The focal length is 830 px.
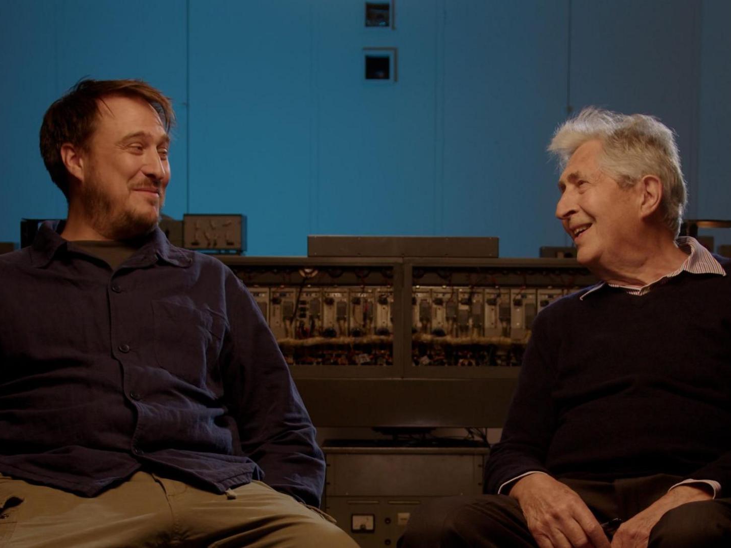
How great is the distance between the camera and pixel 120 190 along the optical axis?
5.27 ft

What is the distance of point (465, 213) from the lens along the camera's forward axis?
15.5 feet

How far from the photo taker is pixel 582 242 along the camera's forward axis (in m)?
1.64

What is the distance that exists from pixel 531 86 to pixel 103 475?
3.89 m

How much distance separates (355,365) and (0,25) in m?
3.32

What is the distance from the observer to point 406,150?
4710mm

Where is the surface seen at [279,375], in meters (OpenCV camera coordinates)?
(-0.17, 0.19, 1.59)

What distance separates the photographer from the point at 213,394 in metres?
1.54

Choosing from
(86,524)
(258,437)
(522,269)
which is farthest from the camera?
(522,269)

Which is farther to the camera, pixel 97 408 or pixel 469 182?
pixel 469 182

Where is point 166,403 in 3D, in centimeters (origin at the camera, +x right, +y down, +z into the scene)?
(-34, 22, 144)

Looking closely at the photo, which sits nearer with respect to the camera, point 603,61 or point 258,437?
point 258,437

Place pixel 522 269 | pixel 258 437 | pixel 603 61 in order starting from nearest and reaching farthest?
1. pixel 258 437
2. pixel 522 269
3. pixel 603 61

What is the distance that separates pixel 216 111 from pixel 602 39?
7.39 ft

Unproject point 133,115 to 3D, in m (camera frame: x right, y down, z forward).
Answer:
(-0.46, -0.31, 1.63)

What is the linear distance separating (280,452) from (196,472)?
20cm

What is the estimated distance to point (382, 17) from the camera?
185 inches

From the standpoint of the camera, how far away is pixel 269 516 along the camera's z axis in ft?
4.39

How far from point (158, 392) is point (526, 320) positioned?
1649mm

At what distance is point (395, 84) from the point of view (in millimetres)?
4692

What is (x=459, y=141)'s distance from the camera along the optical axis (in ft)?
15.5

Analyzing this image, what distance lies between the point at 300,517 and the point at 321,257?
4.73ft
